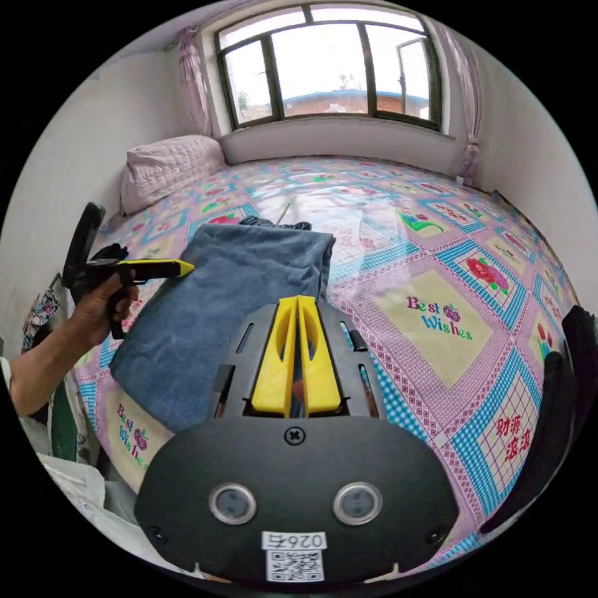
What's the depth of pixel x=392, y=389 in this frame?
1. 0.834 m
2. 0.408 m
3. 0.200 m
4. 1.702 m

3.

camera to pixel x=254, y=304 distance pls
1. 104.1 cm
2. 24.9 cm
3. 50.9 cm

2.

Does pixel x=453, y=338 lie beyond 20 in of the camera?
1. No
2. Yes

1.

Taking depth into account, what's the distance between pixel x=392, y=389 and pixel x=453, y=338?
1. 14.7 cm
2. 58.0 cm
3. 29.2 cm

1.

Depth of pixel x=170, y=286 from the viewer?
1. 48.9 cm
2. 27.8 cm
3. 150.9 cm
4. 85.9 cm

2.

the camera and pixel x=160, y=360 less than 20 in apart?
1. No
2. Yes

2.

